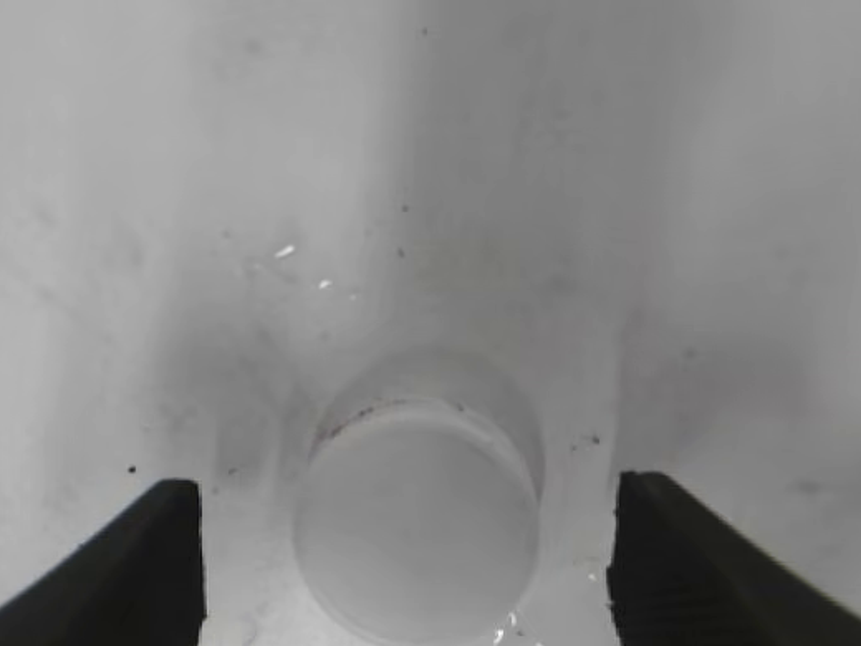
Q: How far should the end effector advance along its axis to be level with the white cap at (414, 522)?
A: approximately 0.013 metres
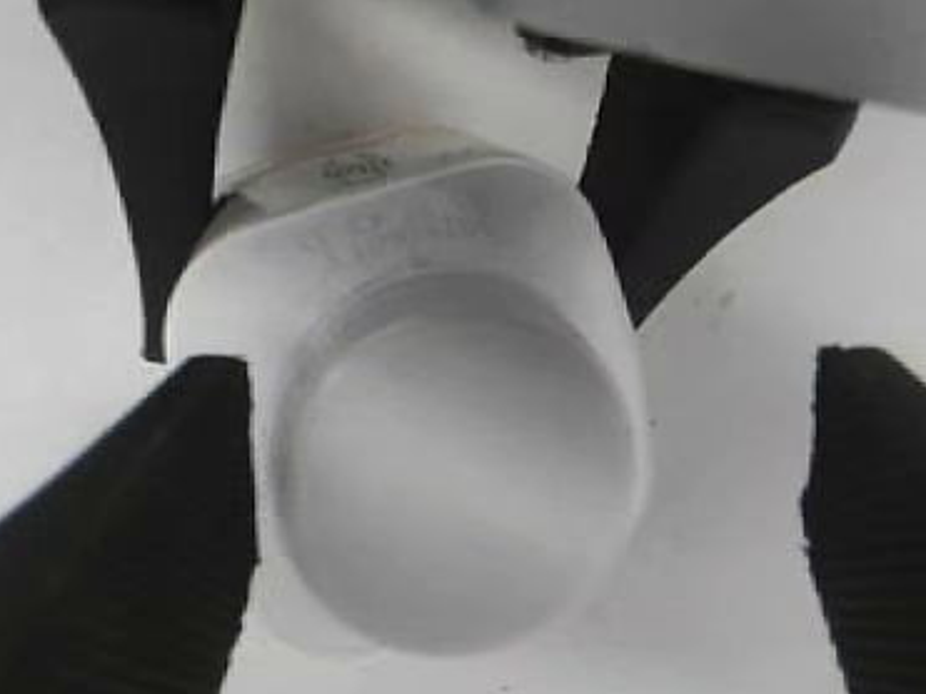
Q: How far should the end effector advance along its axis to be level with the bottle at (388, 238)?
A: approximately 0.035 metres
